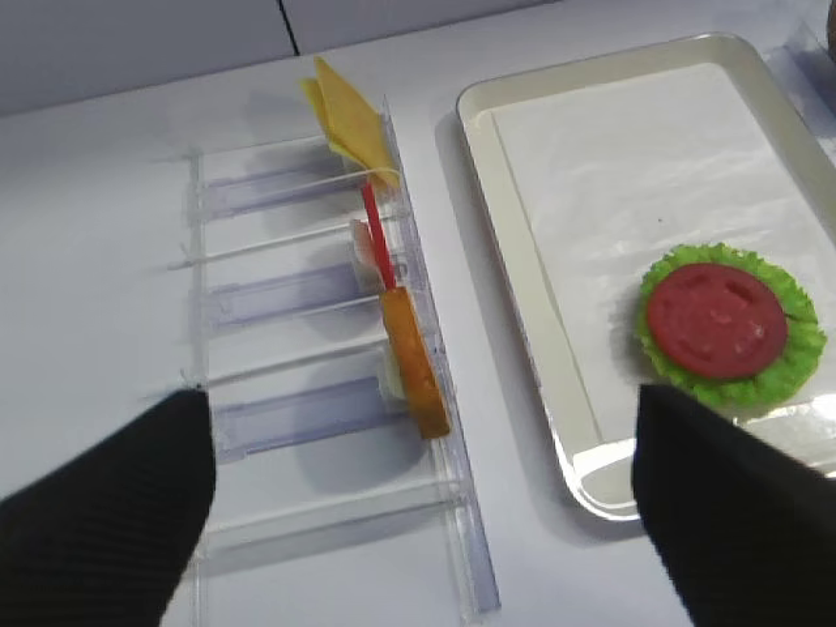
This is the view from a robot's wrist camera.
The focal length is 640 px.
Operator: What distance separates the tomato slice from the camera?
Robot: It's 41.4 cm away.
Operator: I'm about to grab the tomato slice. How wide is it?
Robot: 8.5 cm
